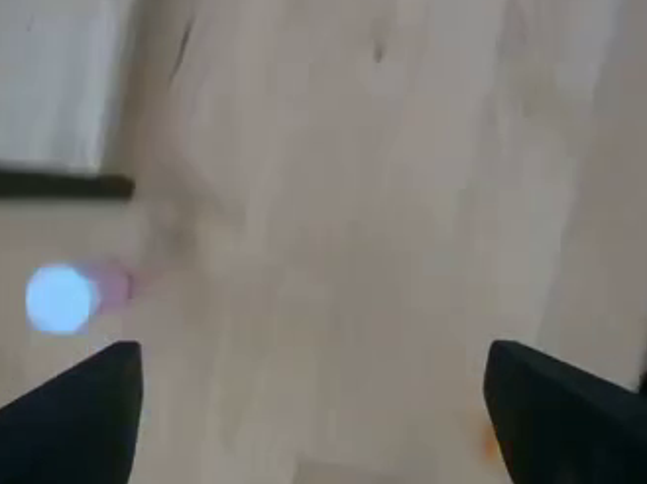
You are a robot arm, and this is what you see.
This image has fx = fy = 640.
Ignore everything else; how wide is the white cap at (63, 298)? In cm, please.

2.8 cm

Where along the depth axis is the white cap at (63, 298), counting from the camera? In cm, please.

24.2 cm

